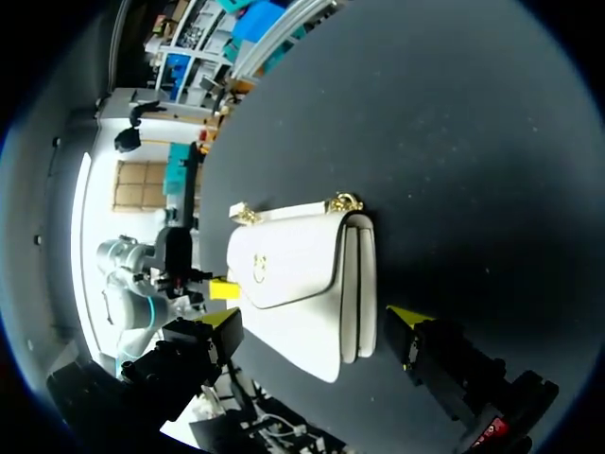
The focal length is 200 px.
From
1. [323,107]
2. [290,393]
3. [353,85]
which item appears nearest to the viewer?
[353,85]

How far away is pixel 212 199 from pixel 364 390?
579 mm

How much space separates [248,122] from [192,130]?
334.7cm

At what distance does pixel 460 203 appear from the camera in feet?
0.357

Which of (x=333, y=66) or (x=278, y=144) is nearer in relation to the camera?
(x=333, y=66)

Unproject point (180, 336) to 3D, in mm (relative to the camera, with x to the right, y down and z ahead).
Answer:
(-58, 44, 64)

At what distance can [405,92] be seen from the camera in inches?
5.15

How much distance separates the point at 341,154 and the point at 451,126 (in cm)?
10.9

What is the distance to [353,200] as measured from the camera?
173mm

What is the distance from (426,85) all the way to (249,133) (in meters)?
0.343

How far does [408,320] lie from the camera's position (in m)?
0.085

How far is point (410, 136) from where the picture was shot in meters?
0.134

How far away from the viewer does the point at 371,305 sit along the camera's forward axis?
0.146 m

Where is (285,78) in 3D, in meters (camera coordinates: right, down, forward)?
(-0.048, -0.272, 0.270)

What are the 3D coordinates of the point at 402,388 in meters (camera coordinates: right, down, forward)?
(0.080, 0.138, 0.128)

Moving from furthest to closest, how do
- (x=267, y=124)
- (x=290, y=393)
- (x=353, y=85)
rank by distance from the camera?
(x=267, y=124) > (x=290, y=393) > (x=353, y=85)

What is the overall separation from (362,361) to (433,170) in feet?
0.587

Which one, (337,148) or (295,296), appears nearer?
(295,296)

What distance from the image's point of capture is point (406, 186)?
13.9cm

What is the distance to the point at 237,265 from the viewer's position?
0.241 m

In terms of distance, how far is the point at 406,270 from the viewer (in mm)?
139

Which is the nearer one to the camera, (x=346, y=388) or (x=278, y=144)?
(x=346, y=388)
